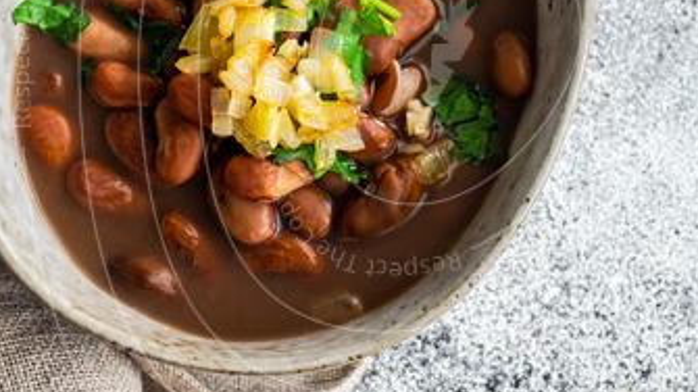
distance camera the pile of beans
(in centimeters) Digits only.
54.6
